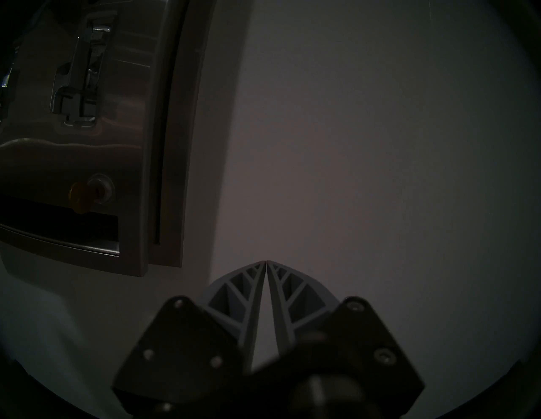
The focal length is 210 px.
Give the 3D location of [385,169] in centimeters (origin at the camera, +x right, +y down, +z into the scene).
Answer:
(13.6, -4.4, 22.7)

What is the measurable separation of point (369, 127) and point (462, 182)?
6.63 inches

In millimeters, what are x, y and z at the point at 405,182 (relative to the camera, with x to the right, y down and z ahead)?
(167, -30, 233)

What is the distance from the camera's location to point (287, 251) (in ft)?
0.773

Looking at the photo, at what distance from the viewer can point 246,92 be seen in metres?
0.195

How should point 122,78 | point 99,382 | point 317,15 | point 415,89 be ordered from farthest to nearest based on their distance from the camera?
point 99,382 → point 415,89 → point 317,15 → point 122,78

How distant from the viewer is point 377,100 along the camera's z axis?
209mm

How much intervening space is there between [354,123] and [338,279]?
18.4cm

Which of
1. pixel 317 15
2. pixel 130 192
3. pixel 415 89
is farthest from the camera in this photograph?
pixel 415 89

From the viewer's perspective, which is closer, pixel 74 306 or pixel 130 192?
pixel 130 192

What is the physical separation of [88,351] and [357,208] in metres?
0.421

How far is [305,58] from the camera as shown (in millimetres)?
194

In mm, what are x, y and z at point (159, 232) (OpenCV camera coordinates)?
(-110, 26, 204)

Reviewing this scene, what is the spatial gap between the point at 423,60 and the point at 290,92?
18.0cm

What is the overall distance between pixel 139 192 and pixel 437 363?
0.576 m

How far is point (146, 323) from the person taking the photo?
9.11 inches

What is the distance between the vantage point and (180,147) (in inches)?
7.29

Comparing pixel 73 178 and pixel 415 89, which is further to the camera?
pixel 415 89

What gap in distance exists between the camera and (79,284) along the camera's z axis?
0.208m

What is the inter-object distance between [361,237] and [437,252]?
13.1cm

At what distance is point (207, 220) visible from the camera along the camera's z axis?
21.7 centimetres

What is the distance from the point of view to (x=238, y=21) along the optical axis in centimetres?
17.8

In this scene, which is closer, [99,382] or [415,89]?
[415,89]
